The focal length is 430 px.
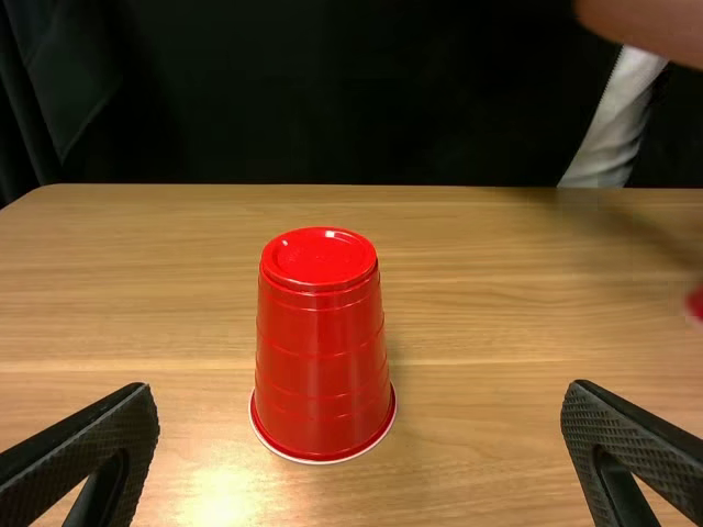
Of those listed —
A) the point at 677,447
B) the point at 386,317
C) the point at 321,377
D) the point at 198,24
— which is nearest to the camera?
the point at 677,447

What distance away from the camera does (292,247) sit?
0.749ft

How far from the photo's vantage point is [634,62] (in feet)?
1.932

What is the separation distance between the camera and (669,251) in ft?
1.553

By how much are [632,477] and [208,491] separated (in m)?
0.224

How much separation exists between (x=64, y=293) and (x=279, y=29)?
1.418 ft

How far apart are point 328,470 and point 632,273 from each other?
368mm

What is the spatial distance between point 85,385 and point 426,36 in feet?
1.854

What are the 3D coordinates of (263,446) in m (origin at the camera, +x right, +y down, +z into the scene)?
(-0.055, 0.110, 0.254)

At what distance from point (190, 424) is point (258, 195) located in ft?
1.197

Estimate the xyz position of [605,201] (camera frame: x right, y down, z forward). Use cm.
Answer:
(34.9, -8.4, 59.4)

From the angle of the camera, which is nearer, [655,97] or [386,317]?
[386,317]

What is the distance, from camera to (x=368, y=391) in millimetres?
237

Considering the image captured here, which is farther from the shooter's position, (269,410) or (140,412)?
(269,410)

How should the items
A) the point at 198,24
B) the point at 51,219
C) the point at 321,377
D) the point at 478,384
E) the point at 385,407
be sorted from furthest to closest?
1. the point at 198,24
2. the point at 51,219
3. the point at 478,384
4. the point at 385,407
5. the point at 321,377

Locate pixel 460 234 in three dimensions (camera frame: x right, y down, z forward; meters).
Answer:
(0.122, -0.031, 0.497)

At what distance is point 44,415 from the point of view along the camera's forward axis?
0.268 metres

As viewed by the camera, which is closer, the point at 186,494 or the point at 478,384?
the point at 186,494

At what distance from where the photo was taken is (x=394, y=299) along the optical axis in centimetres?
38.4

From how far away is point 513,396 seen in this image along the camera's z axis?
29.1cm

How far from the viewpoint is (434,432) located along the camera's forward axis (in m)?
0.266

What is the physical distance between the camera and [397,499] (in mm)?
228

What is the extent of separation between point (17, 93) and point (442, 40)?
60.9cm
